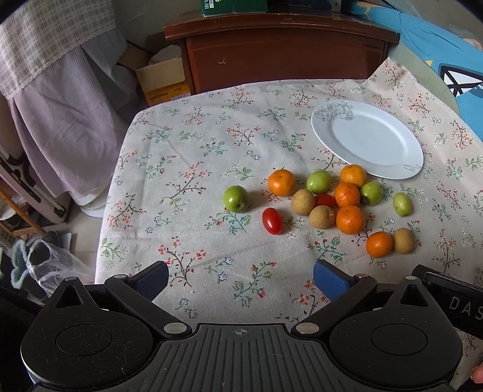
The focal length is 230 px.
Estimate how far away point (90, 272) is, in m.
0.475
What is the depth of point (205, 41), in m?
0.325
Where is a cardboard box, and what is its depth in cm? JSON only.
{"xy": [161, 80], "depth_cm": 47.6}
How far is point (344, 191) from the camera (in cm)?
23.6
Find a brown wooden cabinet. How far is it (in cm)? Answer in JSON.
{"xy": [280, 51], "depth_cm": 35.8}
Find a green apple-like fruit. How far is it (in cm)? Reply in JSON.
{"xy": [235, 198], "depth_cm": 23.8}
